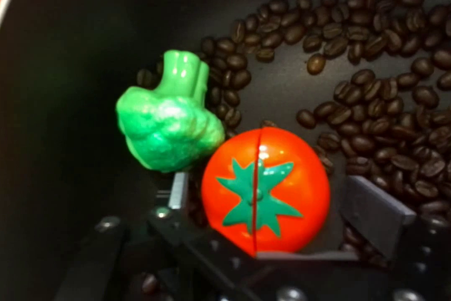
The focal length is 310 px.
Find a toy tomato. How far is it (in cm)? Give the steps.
Location: (266, 189)
Edges: (215, 152), (319, 229)
Apparent span = √((319 - 215)² + (229 - 152)²) = 129 px
Actual span ≈ 6.1 cm
Distance = focal length × actual span / apparent span = 310 × 6.1 / 129 = 14.7 cm
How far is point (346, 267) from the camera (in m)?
0.093
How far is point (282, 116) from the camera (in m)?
0.174
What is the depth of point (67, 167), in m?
0.135
